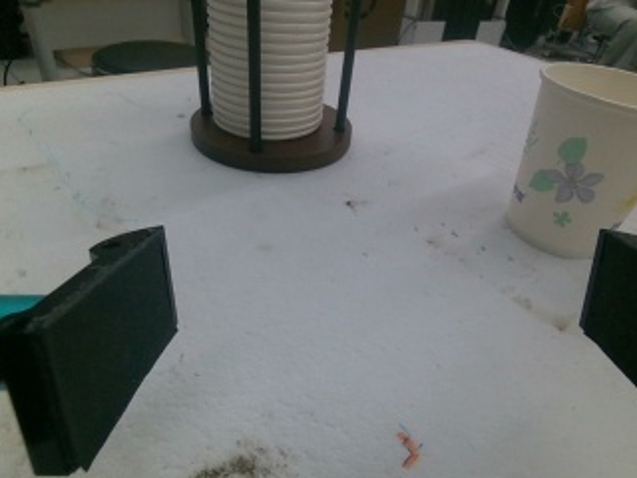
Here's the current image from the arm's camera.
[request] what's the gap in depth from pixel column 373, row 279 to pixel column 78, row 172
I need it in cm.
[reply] Roughly 4.7 centimetres
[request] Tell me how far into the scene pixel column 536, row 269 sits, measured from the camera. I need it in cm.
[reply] Roughly 20.5 centimetres
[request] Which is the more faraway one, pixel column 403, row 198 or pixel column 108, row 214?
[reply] Pixel column 403, row 198
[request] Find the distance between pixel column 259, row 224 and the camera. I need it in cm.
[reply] Roughly 21.2 centimetres
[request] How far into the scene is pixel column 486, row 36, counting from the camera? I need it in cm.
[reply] Roughly 241.3 centimetres
